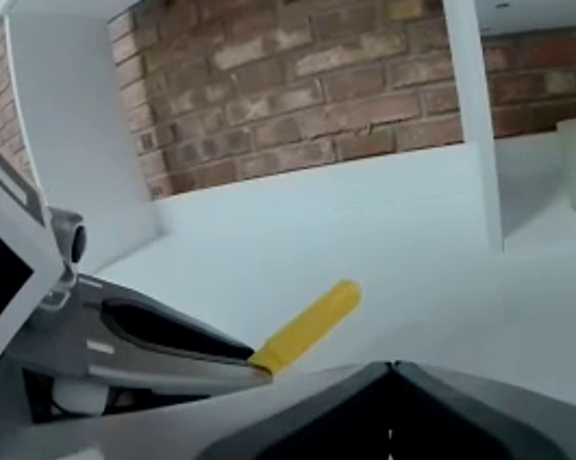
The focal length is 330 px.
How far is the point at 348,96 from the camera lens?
0.577 metres

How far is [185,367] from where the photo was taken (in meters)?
0.147

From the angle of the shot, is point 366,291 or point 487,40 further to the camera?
point 487,40

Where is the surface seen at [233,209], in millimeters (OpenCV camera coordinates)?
(-110, -41, 690)

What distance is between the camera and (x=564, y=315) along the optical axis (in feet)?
0.556

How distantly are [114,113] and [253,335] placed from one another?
0.662m

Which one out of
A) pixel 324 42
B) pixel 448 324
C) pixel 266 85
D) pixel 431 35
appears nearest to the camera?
pixel 448 324

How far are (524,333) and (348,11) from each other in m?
0.582

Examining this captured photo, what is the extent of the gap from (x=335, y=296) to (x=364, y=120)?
0.467m

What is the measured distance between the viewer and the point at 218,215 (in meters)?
0.714

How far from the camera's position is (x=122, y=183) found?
74.0cm

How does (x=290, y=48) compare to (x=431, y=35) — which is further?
(x=290, y=48)

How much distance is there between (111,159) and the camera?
2.367ft

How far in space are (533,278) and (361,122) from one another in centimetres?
44.9

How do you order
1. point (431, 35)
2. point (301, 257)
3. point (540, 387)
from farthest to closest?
point (431, 35) > point (301, 257) > point (540, 387)

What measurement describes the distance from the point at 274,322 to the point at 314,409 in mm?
230

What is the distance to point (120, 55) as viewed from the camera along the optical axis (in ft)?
2.540

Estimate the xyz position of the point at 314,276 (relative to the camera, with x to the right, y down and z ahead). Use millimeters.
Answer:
(28, 52, 366)

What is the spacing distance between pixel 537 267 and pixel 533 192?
17.9cm

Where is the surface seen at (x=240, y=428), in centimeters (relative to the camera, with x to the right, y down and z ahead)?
(-1.3, 4.6, 7.3)

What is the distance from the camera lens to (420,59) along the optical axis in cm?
49.5

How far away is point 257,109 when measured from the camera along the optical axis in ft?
2.193

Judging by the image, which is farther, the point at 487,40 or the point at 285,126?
the point at 285,126
